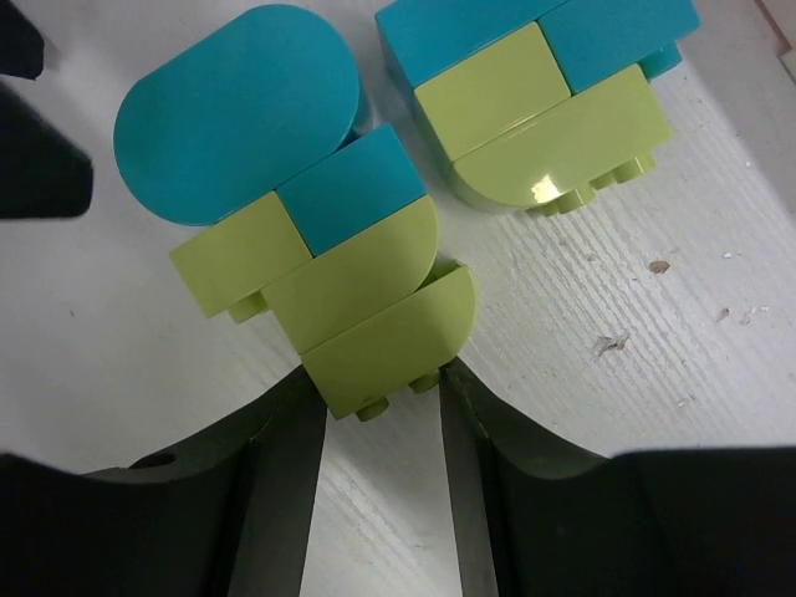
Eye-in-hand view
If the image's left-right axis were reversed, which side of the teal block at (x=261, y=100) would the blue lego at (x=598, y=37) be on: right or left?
Left
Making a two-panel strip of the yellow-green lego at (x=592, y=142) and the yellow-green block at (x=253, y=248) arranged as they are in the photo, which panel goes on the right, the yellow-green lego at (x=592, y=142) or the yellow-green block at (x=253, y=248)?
The yellow-green lego
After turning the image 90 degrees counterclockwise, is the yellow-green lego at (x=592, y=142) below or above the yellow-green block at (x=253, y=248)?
Above
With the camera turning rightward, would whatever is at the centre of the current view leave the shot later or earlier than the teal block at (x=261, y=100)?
Later
